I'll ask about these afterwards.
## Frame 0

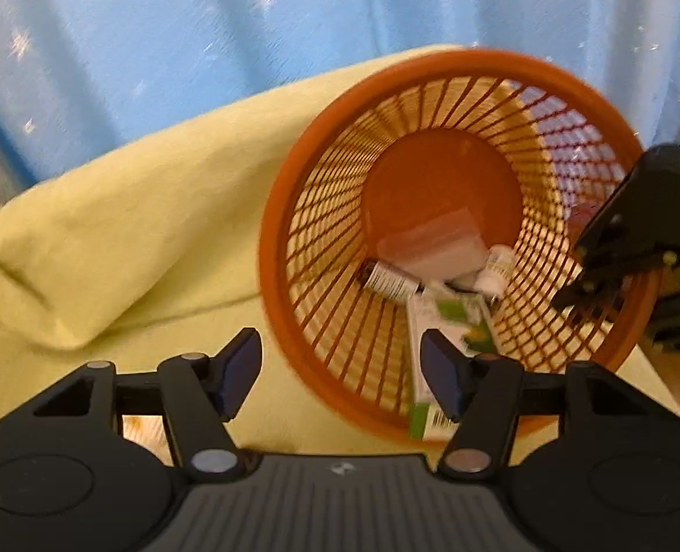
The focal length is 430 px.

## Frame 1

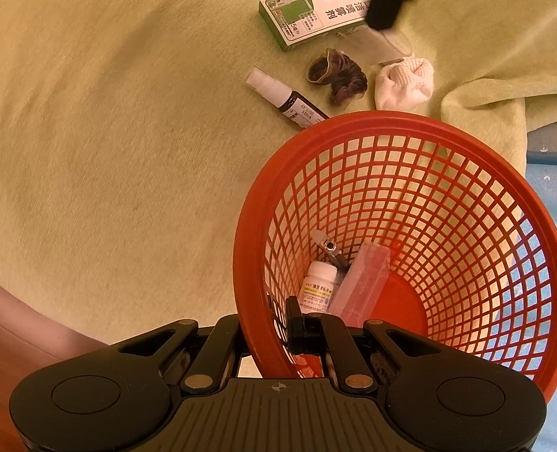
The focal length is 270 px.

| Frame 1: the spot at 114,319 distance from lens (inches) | 7 |
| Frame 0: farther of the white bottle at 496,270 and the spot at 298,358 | white bottle at 496,270 |
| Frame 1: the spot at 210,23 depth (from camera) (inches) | 7 |
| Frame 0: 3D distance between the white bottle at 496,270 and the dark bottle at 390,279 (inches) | 3 |
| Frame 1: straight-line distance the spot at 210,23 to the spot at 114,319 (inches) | 9 |
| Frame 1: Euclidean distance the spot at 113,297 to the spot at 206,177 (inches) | 4 |
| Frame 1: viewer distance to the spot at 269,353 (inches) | 3 |
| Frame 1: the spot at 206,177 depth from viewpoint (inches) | 7 |
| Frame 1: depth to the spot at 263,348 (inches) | 3 |
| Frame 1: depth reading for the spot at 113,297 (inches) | 7 |
